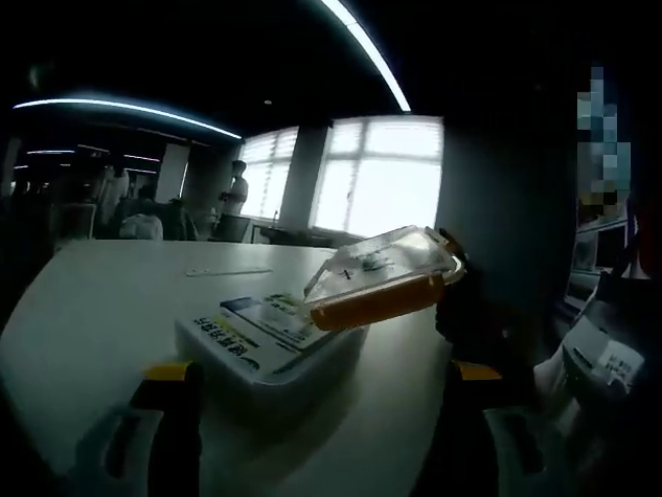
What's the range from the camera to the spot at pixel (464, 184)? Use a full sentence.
The camera is separated from the spot at pixel (464, 184) by 211.9 cm.
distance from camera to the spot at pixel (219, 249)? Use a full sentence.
The distance between the lens and the spot at pixel (219, 249) is 91.4 cm.
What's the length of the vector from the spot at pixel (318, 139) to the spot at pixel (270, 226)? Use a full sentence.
Going straight from the spot at pixel (318, 139) to the spot at pixel (270, 226) covers 170.7 cm.
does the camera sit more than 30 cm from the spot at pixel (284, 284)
Yes
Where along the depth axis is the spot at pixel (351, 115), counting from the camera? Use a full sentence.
In camera coordinates, the spot at pixel (351, 115) has a depth of 307.7 cm.
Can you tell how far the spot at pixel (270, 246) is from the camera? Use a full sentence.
The distance between the lens and the spot at pixel (270, 246) is 136.5 cm.
